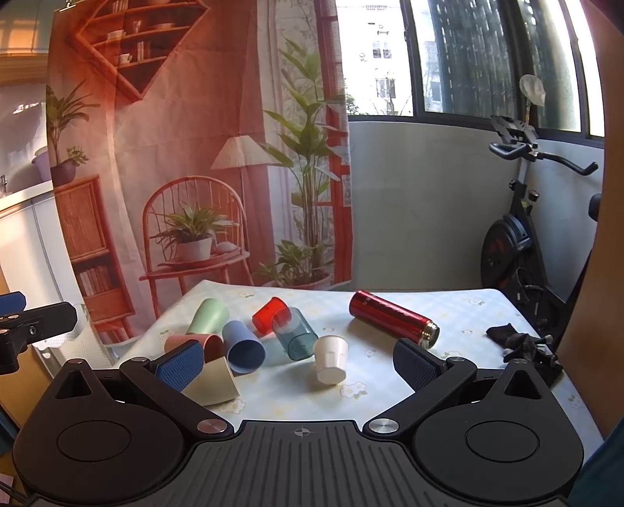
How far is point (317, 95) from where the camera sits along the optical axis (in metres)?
1.042

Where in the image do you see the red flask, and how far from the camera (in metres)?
(391, 318), 0.548 metres

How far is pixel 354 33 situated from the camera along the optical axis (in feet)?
3.942

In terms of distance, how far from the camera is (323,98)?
41.59 inches

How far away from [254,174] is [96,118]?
0.662m

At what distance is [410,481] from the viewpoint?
4.0 cm

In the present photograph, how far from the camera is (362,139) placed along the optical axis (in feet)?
4.522

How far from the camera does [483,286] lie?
135.1 cm

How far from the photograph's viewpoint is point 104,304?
97.2cm

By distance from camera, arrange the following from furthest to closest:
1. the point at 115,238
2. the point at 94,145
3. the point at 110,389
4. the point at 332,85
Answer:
the point at 332,85, the point at 115,238, the point at 94,145, the point at 110,389

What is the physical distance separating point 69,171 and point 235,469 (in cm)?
114.3

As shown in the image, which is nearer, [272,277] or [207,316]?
[207,316]

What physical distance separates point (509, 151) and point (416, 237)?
0.800 metres

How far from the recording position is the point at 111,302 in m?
0.985

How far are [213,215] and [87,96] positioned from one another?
2.316 ft

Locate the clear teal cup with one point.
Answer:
(296, 338)

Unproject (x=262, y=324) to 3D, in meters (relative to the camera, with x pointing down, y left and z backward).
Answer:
(0.106, 0.077, -0.586)

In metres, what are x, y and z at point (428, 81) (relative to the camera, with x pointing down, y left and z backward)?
(-1.088, -0.731, -1.278)

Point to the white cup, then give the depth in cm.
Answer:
[330, 358], 45.3 cm

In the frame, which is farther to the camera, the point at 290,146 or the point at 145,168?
the point at 290,146
